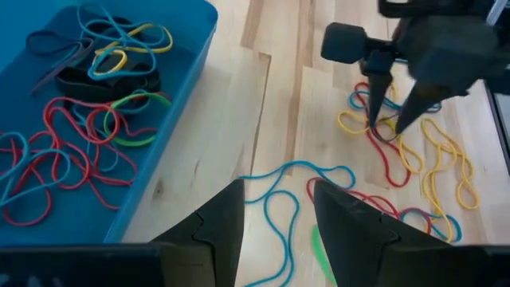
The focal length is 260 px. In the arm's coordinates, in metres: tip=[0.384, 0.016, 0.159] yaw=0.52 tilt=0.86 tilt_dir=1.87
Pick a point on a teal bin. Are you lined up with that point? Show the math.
Teal bin: at (80, 222)
Going straight down, the gripper lands at: (229, 239)
Error right in the image ≈ -0.125 m
Error up in the image ≈ 0.008 m
Image right, in the arm's axes = (cos(yaw), sin(yaw)) = (cos(0.52), sin(0.52)) = (0.868, 0.497)
Image up, in the arm's axes = (-sin(yaw), cos(yaw)) = (-0.497, 0.868)
Move = error right × image right + error up × image up = -0.125 × (0.868, 0.497) + 0.008 × (-0.497, 0.868) = (-0.112, -0.055) m
Goal = tip + move = (0.384, 0.016) + (-0.112, -0.055) = (0.272, -0.039) m
Distance to move = √((-0.112)² + (-0.055)²) = 0.125 m
Lined up (within 0.02 m)? 0.125 ≥ 0.02, so no
